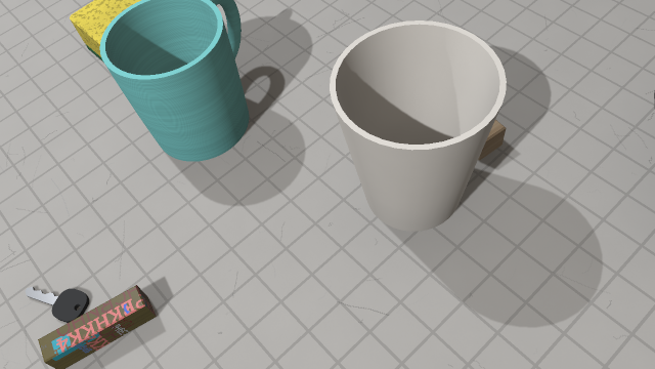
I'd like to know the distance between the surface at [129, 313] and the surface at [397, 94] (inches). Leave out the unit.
7.8

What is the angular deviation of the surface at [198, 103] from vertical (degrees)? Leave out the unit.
2

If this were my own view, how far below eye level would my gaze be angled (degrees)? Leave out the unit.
56

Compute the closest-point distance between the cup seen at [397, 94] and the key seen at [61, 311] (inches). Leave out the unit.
7.1

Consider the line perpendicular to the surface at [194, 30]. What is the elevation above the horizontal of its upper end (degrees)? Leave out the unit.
2

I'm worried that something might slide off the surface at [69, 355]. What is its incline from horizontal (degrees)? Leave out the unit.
89

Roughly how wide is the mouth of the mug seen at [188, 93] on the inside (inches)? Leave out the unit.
2.7

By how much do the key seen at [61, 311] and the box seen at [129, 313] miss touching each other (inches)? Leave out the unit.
0.4

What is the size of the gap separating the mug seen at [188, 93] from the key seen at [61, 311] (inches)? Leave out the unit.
4.2

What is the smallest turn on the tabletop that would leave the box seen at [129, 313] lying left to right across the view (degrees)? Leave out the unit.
31

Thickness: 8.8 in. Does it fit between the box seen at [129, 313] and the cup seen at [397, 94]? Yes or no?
no

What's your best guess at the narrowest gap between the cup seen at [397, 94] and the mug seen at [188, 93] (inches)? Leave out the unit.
3.3

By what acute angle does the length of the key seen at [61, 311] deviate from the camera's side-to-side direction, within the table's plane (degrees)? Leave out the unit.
20

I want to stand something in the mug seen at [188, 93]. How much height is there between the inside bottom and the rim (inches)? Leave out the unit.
3.2

